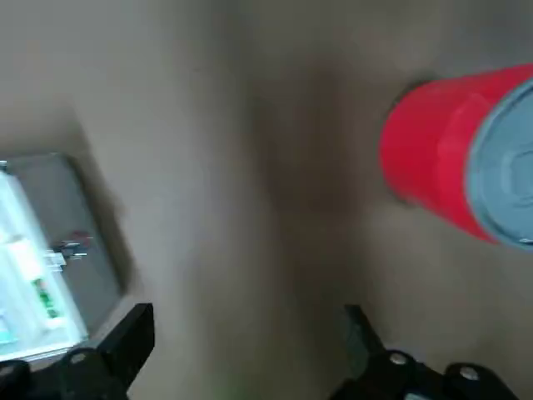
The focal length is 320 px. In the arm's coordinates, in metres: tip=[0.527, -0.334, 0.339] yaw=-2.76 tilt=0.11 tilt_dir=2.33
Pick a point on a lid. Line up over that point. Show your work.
Lid: pixel (500, 162)
Spot straight below the gripper: (257, 186)
Error right in the image ≈ 0.216 m
Error up in the image ≈ 0.055 m
Image right, in the arm's axes = (cos(yaw), sin(yaw)) = (cos(-2.76), sin(-2.76)) = (-0.928, -0.372)
Image up, in the arm's axes = (-sin(yaw), cos(yaw)) = (0.372, -0.928)
Move = error right × image right + error up × image up = 0.216 × (-0.928, -0.372) + 0.055 × (0.372, -0.928) = (-0.180, -0.131) m
New position = tip + move = (0.527, -0.334) + (-0.180, -0.131) = (0.347, -0.465) m
Distance to move = √((-0.180)² + (-0.131)²) = 0.223 m
Already lined up (within 0.02 m)? 0.223 ≥ 0.02, so no
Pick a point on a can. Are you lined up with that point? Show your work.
Can: pixel (455, 142)
Spot straight below the gripper: (257, 186)
Error right in the image ≈ 0.187 m
Error up in the image ≈ 0.073 m
Image right, in the arm's axes = (cos(yaw), sin(yaw)) = (cos(-2.76), sin(-2.76)) = (-0.928, -0.372)
Image up, in the arm's axes = (-sin(yaw), cos(yaw)) = (0.372, -0.928)
Move = error right × image right + error up × image up = 0.187 × (-0.928, -0.372) + 0.073 × (0.372, -0.928) = (-0.146, -0.137) m
New position = tip + move = (0.527, -0.334) + (-0.146, -0.137) = (0.381, -0.471) m
Distance to move = √((-0.146)² + (-0.137)²) = 0.200 m
Lined up (within 0.02 m)? 0.200 ≥ 0.02, so no
